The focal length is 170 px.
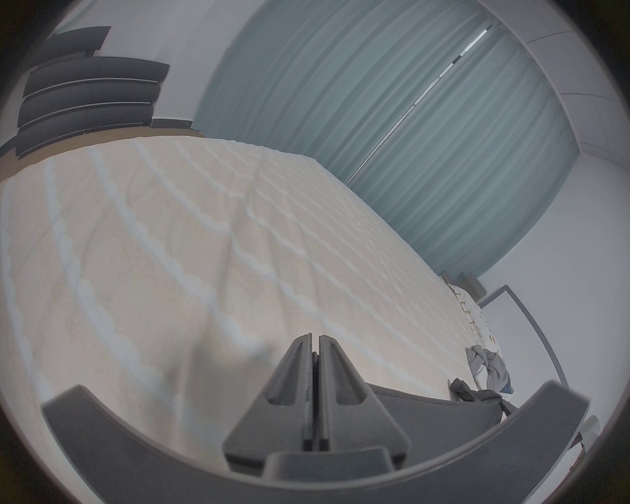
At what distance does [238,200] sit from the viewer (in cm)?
25.6

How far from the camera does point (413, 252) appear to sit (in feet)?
3.314

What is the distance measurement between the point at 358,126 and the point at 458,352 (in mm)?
1443

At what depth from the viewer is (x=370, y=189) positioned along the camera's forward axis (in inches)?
49.36

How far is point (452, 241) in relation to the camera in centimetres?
128.3

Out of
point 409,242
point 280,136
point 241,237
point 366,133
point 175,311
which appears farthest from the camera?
point 409,242

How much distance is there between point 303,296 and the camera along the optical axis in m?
0.207

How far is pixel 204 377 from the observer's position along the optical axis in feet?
0.296

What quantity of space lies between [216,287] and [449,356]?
584mm

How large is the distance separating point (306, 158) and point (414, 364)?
42.99 inches

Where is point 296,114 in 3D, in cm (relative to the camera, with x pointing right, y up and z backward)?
(-13.9, 109.4, -112.2)

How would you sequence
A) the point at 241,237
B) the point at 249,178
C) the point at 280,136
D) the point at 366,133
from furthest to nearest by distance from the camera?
the point at 280,136
the point at 366,133
the point at 249,178
the point at 241,237

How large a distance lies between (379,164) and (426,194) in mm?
442

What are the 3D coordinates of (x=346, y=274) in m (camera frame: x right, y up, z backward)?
(0.058, -0.040, -0.307)

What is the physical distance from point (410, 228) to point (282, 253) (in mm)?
1393

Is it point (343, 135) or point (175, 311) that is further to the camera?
point (343, 135)

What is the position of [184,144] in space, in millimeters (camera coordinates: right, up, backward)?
(-267, 222, -262)

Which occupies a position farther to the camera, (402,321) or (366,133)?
(366,133)

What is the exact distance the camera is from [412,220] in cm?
128.3

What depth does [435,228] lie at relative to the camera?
126.4 centimetres

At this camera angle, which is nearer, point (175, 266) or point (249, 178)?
point (175, 266)

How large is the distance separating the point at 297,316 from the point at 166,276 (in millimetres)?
135

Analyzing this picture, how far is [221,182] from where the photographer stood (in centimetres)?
26.3
